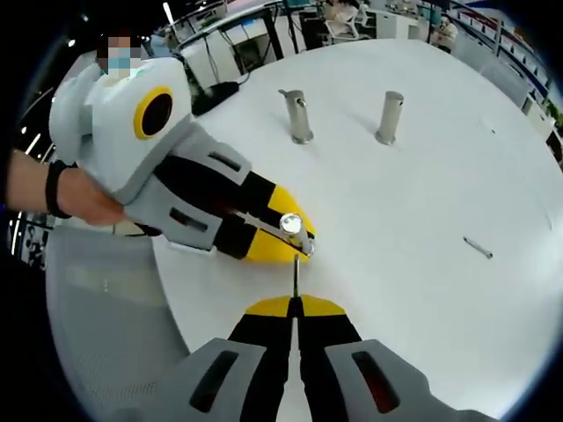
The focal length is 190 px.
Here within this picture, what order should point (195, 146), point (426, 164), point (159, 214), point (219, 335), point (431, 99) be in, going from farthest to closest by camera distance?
1. point (431, 99)
2. point (426, 164)
3. point (219, 335)
4. point (195, 146)
5. point (159, 214)

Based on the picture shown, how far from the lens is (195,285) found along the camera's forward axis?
16.7 cm

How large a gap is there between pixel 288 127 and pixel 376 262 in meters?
0.20

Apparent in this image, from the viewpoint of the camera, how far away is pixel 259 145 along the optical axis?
226 mm

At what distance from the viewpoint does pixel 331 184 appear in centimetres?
18.3

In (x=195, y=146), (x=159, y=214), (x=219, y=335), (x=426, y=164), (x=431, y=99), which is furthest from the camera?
(x=431, y=99)

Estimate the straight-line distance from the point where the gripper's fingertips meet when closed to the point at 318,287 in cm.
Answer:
2.8

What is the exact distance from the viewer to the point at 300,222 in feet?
0.35

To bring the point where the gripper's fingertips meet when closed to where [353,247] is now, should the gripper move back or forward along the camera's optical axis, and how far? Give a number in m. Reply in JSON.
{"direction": "forward", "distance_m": 0.028}

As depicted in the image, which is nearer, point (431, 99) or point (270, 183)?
point (270, 183)

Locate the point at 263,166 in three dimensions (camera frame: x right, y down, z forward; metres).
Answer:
(-0.032, -0.056, 0.210)

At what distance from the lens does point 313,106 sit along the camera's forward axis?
241mm

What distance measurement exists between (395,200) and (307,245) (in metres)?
0.10

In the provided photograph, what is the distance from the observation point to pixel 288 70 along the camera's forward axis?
0.32 meters

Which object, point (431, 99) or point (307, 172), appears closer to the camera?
point (307, 172)

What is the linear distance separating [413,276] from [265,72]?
0.46 metres

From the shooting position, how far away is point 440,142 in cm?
17.7

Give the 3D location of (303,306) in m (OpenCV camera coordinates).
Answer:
(0.007, 0.048, 0.090)

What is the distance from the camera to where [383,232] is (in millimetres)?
153

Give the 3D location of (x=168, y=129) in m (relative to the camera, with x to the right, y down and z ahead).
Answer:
(-0.071, -0.050, 0.083)

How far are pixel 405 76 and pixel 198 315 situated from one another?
1.739 ft

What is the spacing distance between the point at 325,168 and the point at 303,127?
53mm

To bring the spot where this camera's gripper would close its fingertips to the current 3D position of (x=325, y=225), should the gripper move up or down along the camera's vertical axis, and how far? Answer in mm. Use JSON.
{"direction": "up", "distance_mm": 52}

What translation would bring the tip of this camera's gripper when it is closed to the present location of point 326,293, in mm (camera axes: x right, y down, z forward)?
(26, 3, 17)

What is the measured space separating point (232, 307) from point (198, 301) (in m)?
0.04

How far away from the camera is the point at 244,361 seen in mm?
45
